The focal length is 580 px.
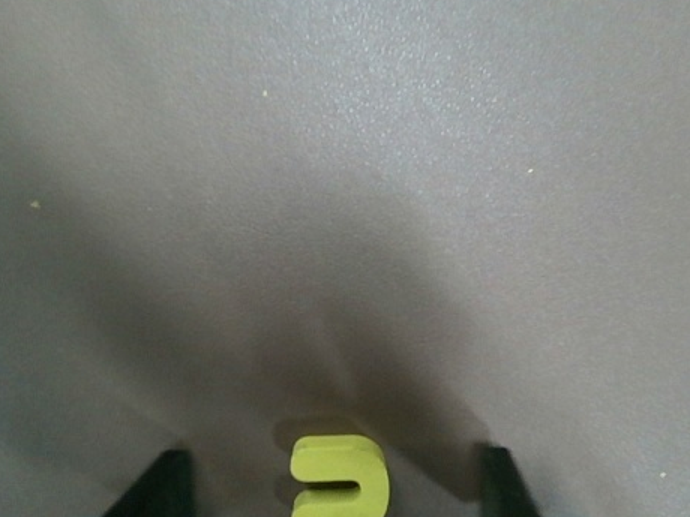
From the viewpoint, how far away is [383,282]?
14.5cm

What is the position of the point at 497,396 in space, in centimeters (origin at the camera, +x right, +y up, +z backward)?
(4.0, -3.6, -14.9)

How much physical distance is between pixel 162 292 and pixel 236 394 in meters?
0.031

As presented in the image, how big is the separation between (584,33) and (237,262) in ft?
0.335

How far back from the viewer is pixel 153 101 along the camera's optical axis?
5.49 inches

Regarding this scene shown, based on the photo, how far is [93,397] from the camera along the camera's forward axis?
14.8 centimetres

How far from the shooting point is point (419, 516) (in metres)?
0.153

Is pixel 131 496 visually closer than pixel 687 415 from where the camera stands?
Yes

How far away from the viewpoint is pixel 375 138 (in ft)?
0.463

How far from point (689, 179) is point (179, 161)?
5.03 inches

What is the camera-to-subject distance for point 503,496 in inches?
4.95

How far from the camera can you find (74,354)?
0.147 m

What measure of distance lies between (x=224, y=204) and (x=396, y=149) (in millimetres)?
44

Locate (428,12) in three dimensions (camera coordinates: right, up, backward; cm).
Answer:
(2.0, 5.9, -13.7)

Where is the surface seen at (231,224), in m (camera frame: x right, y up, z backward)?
(-0.027, 0.008, -0.143)

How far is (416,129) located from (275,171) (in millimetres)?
36

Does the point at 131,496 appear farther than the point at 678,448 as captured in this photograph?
No

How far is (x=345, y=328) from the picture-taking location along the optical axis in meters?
0.147

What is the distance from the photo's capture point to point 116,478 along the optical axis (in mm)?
151

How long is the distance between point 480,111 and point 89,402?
0.121 m
